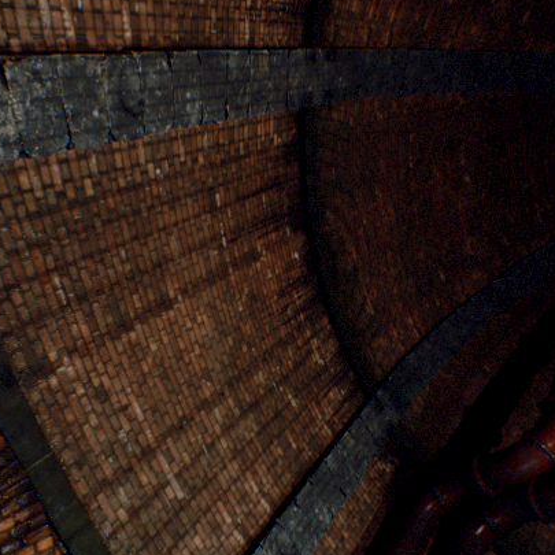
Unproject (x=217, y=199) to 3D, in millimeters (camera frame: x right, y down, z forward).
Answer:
(-737, -923, 5425)

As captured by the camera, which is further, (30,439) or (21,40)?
(30,439)

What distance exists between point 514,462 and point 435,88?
6437mm

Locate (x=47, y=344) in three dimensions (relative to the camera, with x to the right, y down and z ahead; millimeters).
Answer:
(-2070, 614, 3833)

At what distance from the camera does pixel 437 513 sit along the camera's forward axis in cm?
633

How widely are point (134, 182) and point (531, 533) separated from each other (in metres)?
8.68

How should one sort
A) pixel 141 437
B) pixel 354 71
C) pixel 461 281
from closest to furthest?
1. pixel 141 437
2. pixel 354 71
3. pixel 461 281

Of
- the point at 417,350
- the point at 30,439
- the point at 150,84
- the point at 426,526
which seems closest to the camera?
the point at 30,439

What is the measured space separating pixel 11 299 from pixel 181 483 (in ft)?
8.95

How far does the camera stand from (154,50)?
13.8 ft

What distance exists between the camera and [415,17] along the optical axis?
7659 millimetres

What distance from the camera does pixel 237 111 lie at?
202 inches

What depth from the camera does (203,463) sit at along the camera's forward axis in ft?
16.6

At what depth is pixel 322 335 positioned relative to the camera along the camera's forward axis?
286 inches

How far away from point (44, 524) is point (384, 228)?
7.28 meters

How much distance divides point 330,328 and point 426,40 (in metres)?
5.18

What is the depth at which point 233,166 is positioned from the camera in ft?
18.3

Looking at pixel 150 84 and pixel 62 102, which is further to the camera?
pixel 150 84

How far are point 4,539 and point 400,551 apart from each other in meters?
4.87

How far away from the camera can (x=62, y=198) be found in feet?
12.5

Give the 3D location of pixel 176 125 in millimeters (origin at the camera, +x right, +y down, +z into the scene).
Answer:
(-1005, -1476, 4461)

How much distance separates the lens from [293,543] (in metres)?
5.32

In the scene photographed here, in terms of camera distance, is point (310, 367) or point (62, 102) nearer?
point (62, 102)
